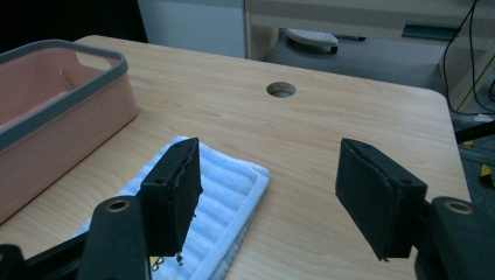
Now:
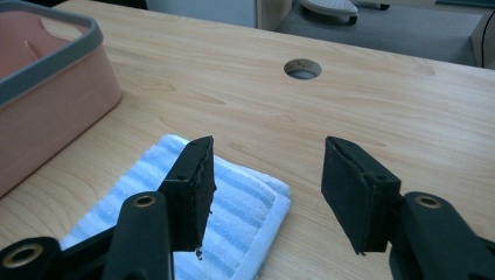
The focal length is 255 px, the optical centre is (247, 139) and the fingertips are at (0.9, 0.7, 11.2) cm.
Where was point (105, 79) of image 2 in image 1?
[126, 99]
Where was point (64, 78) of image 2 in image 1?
[101, 97]
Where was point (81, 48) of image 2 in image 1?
[111, 76]
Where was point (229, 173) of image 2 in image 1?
[224, 161]
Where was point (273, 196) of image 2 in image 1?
[256, 175]
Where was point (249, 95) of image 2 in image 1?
[239, 109]
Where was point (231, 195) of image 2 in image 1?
[226, 175]
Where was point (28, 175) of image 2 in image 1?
[69, 170]
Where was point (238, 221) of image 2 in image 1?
[231, 192]
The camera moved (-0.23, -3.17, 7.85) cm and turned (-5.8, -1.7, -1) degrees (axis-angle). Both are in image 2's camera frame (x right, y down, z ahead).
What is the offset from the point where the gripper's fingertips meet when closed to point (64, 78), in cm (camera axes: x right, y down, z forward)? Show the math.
Match in image 1: (101, 97)
Lens distortion: small
With the camera's turn undone = (101, 97) rotated by (5.8, 1.7, 1) degrees = (109, 68)
Shift in x = 109 − 64 = 45 px
Pixels from centre = 109 − 247 = -138 px
Depth = (focal length × move right − pixels from centre × move ahead) ÷ shift = (255 × (-0.23) − (-138) × 7.85) ÷ 45 = (-58.65 − (-1083.3)) ÷ 45 = 1024.65 ÷ 45 = 22.8 cm
Right of the camera = (x − centre x) × depth ÷ focal length = (64 − 247) × 22.8 ÷ 255 = -16.4 cm
Down from the camera = (y − centre y) × depth ÷ focal length = (78 − 139) × 22.8 ÷ 255 = -5.5 cm
Offset = (right, down, depth) − fingertips = (-16.4, -5.5, 22.8) − (0.9, 0.7, 11.2) = (-17.3, -6.2, 11.6) cm
Between the fingers? no
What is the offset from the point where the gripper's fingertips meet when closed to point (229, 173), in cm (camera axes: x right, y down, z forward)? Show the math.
Match in image 1: (224, 161)
Lens distortion: small
With the camera's turn undone = (224, 161) rotated by (5.8, 1.7, 1) degrees = (232, 135)
Shift in y = 135 − 173 = -38 px
Pixels from centre = 135 − 139 = -4 px
Depth = (focal length × move down − pixels from centre × move ahead) ÷ shift = (255 × (-3.17) − (-4) × 7.85) ÷ (-38) = (-808.35 − (-31.4)) ÷ (-38) = -776.95 ÷ (-38) = 20.4 cm
Right of the camera = (x − centre x) × depth ÷ focal length = (229 − 247) × 20.4 ÷ 255 = -1.4 cm
Down from the camera = (y − centre y) × depth ÷ focal length = (173 − 139) × 20.4 ÷ 255 = 2.7 cm
Offset = (right, down, depth) − fingertips = (-1.4, 2.7, 20.4) − (0.9, 0.7, 11.2) = (-2.3, 2.0, 9.2) cm
Between the fingers? no
